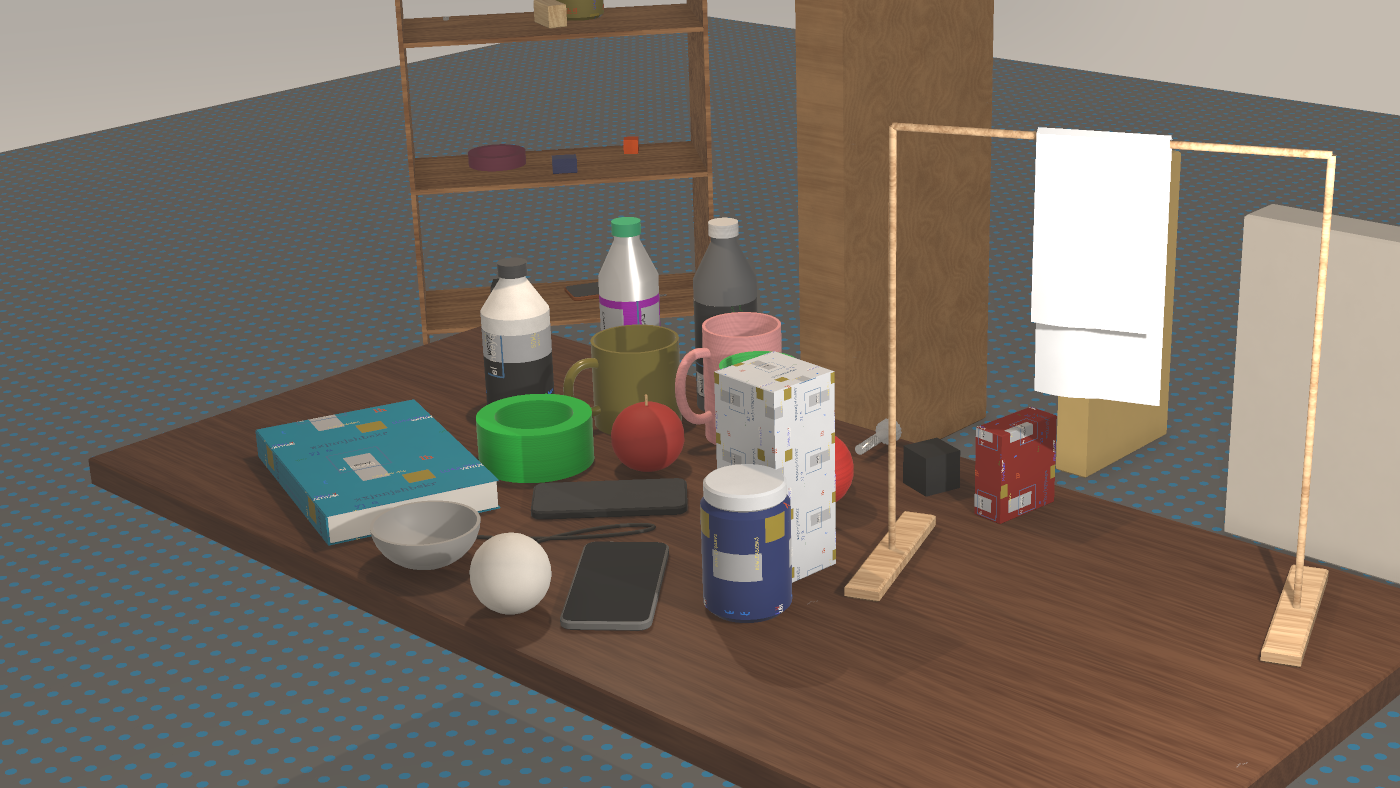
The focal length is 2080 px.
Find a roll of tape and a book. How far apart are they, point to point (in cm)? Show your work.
Roll of tape: at (535, 437), depth ~ 194.6 cm
Book: at (371, 467), depth ~ 193.7 cm
Gap in the image plane ~ 15.5 cm
Depth gap = 194.6 - 193.7 = 0.9 cm
Straight-line distance = sqrt(gap in the image plane**2 + depth gap**2) = sqrt(15.5**2 + 0.9**2) = 15.5 cm
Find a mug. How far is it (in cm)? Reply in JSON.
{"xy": [629, 370], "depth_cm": 203.8}
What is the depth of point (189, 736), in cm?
292.9
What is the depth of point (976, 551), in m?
1.792
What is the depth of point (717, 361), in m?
2.003
